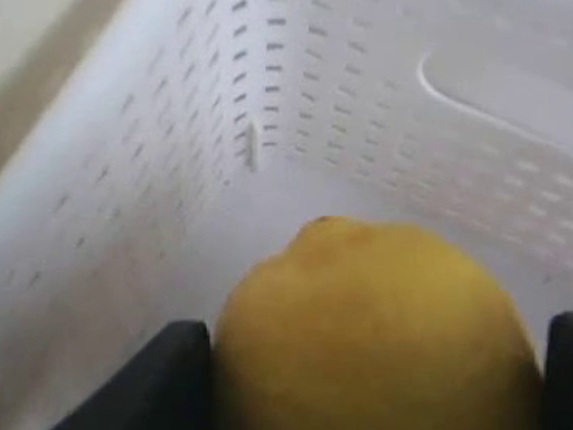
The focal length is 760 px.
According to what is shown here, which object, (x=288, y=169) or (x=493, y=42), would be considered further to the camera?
(x=288, y=169)

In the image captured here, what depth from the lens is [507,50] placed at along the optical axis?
14.5 centimetres

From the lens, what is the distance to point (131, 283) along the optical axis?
0.179 m

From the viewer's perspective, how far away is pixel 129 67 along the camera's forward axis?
127 millimetres

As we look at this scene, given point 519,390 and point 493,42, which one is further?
point 493,42

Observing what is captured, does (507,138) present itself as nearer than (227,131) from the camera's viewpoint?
Yes

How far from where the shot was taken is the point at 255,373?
112mm

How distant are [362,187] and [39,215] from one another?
10.6 centimetres

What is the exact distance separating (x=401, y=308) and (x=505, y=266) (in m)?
0.100

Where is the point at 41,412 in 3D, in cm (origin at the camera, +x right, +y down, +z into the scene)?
(-4.7, 3.8, 15.8)

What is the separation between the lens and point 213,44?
15.3cm

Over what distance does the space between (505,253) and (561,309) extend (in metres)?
0.020

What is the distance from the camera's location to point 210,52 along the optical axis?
0.154m

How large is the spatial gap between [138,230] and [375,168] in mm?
65

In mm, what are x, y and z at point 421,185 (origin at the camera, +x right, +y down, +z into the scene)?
(35, -8, 198)

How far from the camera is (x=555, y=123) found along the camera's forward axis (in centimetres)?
16.5

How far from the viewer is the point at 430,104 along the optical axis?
0.557 ft

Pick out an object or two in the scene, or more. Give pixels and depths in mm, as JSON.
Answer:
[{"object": "lemon", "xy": [381, 393], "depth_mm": 105}]
